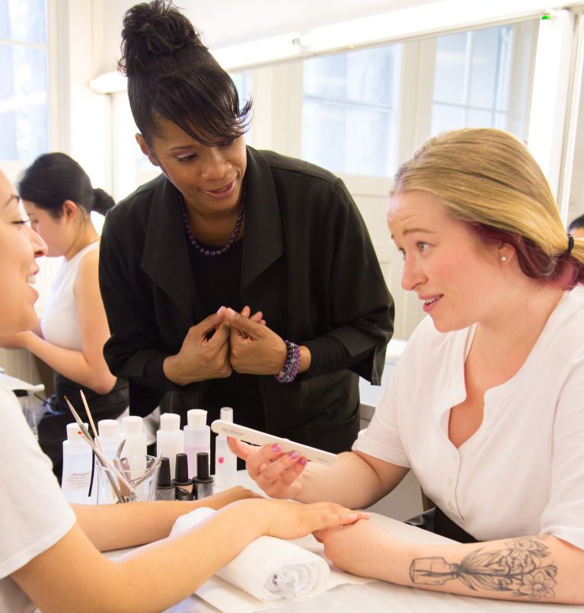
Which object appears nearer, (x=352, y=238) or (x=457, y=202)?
(x=457, y=202)

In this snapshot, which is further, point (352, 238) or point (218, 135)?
point (352, 238)

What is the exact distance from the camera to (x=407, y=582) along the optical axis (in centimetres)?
106

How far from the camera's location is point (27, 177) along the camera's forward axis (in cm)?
251

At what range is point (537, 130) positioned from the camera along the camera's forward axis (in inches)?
81.3

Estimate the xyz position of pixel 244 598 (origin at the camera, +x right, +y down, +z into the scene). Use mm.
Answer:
(-66, 402, 1014)

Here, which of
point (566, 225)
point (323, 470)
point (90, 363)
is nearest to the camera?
point (323, 470)

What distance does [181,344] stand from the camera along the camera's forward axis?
1.78 meters

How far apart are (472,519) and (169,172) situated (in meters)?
0.88

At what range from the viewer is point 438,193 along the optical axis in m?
1.23

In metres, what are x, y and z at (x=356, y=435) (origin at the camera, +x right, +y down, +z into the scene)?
(0.16, 0.33, 1.88)

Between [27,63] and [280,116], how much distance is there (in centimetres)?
178

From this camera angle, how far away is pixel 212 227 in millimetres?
1738

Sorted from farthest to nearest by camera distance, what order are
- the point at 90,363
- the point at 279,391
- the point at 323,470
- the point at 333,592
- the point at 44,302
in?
the point at 44,302, the point at 90,363, the point at 279,391, the point at 323,470, the point at 333,592

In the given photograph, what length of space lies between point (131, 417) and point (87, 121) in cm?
288

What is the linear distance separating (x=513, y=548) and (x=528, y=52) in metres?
1.48

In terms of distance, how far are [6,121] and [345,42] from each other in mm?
2192

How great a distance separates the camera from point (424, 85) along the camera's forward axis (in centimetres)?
245

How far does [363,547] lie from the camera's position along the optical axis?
1106mm

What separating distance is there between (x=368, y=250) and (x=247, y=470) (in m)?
0.59

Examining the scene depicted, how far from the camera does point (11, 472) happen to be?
2.52 feet

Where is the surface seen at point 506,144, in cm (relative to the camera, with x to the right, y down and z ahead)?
(35, -26, 123)

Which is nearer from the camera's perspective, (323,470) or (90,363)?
(323,470)
